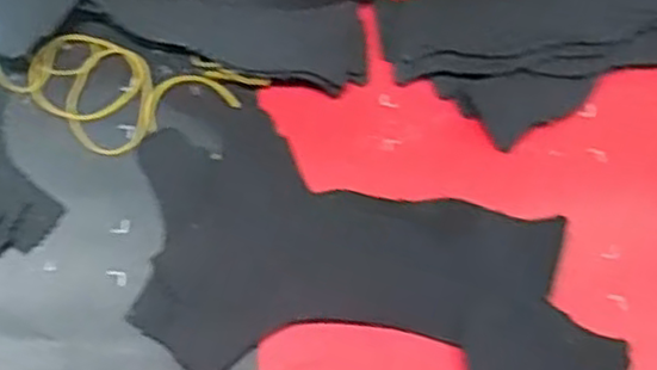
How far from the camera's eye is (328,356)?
34.8 centimetres

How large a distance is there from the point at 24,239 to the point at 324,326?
13.4 cm

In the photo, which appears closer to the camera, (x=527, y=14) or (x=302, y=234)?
(x=302, y=234)

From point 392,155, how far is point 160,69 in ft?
0.379

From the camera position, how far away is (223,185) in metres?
0.365

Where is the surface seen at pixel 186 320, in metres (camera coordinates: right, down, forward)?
(-0.059, 0.057, 0.339)

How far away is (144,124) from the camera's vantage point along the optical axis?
37.1 cm

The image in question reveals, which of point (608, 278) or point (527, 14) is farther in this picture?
point (527, 14)

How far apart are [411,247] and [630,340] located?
0.099m

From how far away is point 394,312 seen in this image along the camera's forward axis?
1.190 ft

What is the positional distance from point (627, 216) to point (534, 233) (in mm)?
50

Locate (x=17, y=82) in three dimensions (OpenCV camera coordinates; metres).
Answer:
(-0.143, -0.048, 0.366)

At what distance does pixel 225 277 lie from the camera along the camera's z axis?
1.146ft

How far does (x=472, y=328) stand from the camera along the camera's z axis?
0.365 metres

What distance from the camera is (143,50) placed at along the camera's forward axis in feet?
1.276

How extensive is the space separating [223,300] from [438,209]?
105 mm

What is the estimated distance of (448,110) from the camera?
410 mm

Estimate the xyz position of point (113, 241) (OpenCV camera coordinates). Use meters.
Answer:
(-0.093, 0.024, 0.347)

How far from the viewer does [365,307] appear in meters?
0.361

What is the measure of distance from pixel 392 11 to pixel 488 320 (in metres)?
0.158
